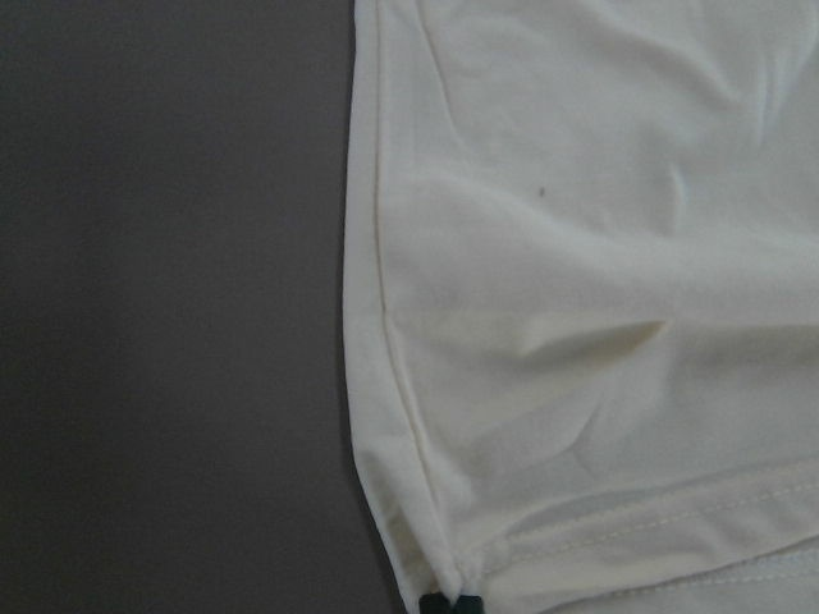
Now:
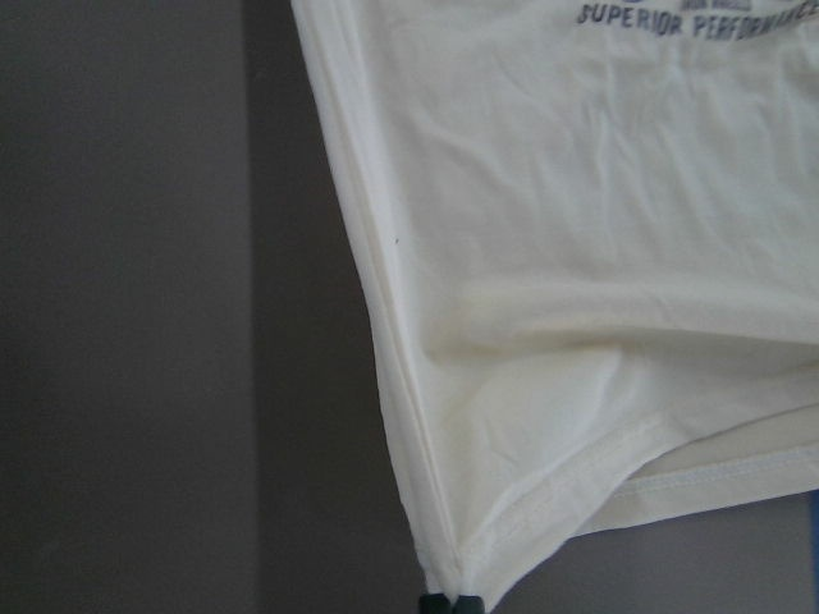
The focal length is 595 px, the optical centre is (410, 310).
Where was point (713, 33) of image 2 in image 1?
out of view
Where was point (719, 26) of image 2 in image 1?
out of view
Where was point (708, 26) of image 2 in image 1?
out of view
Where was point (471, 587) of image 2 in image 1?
moved
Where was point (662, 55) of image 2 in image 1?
out of view
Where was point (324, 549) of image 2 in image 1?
out of view
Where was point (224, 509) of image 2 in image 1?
out of view
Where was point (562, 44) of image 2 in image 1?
out of view
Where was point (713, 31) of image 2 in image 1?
out of view
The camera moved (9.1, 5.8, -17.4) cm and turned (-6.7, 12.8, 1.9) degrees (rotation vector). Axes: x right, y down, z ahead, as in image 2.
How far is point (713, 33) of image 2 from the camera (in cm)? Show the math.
Same point in image 1: out of view, so can't triangulate
Estimated depth ~ 34.9 cm
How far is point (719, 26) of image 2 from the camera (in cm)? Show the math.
Same point in image 1: out of view, so can't triangulate
Estimated depth ~ 35.0 cm
